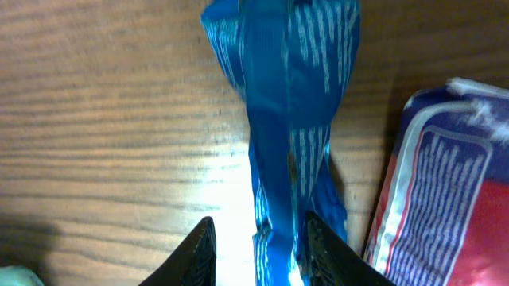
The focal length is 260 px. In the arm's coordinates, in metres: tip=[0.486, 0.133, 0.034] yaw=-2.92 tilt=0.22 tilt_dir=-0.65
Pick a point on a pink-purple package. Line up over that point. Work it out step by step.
Pink-purple package: at (416, 242)
Where the gripper would land: (264, 187)
Offset right in the picture ≈ 0.059 m
Offset up in the picture ≈ -0.001 m
Picture right, in the arm's axes = (cos(yaw), sin(yaw)) = (cos(-2.92), sin(-2.92)) = (-0.976, -0.220)
Picture up, in the arm's axes = (-sin(yaw), cos(yaw)) = (0.220, -0.976)
Move = offset right × picture right + offset up × picture up = 0.059 × (-0.976, -0.220) + (-0.001) × (0.220, -0.976) = (-0.058, -0.012) m
Goal = tip + move = (0.486, 0.133) + (-0.058, -0.012) = (0.428, 0.121) m
Distance to move = √((-0.058)² + (-0.012)²) = 0.059 m
Already lined up (within 0.02 m)? 0.059 ≥ 0.02, so no
